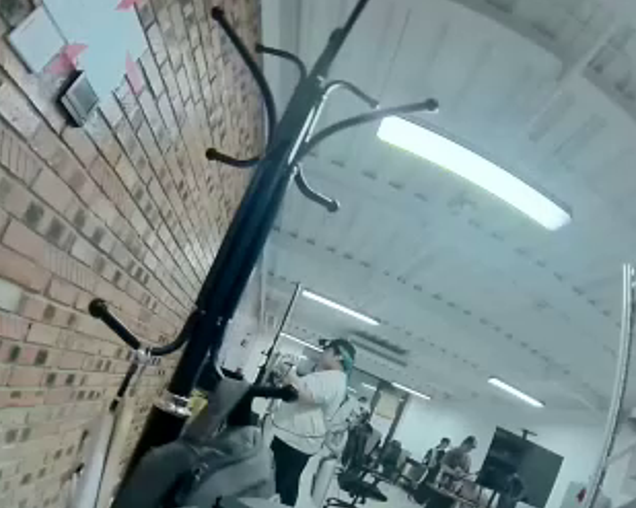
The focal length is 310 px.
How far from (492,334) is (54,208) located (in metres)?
4.948

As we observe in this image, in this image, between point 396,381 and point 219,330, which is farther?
point 396,381

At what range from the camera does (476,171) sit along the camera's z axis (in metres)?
1.710

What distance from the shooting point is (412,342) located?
5064 mm

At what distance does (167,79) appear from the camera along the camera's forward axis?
80.7cm

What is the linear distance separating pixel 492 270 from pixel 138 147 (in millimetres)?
3296

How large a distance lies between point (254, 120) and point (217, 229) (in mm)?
619

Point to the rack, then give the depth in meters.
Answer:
(250, 223), 0.411 meters

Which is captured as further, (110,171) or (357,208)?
(357,208)

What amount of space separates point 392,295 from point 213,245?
3.216 m

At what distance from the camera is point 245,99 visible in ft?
4.834

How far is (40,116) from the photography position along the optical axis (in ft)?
1.396

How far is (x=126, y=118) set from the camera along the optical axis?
0.682 meters

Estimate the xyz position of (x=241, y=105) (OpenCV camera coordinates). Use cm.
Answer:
(-31.1, -70.0, 144.9)

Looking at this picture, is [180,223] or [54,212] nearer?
[54,212]

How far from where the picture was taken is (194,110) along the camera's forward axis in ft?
3.342

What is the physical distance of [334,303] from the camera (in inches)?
186.84

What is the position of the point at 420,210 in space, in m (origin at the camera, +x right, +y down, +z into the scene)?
(0.879, -0.384, 2.877)

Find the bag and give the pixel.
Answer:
[188, 469]
